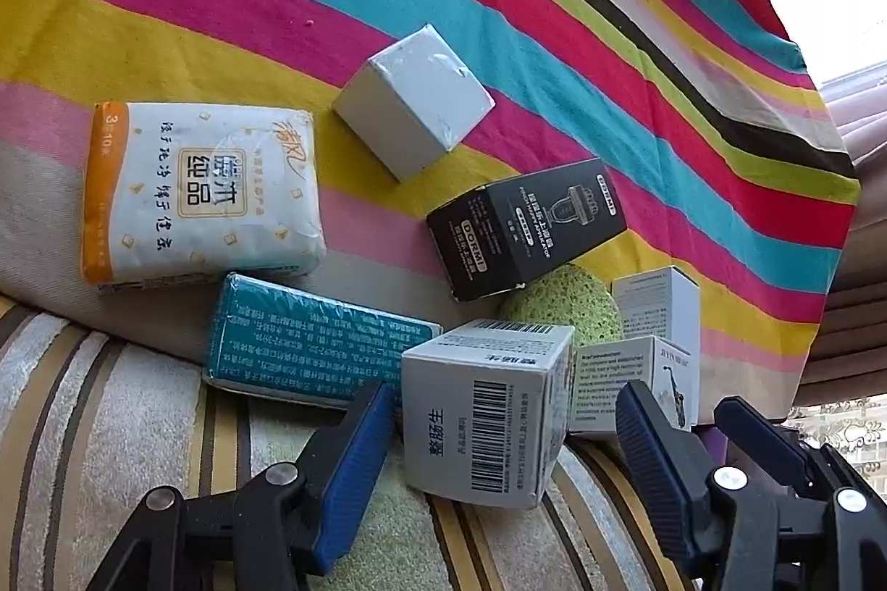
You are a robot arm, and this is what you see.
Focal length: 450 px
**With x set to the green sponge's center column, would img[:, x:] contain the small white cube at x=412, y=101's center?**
no

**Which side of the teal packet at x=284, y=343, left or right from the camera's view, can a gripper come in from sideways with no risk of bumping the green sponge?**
left

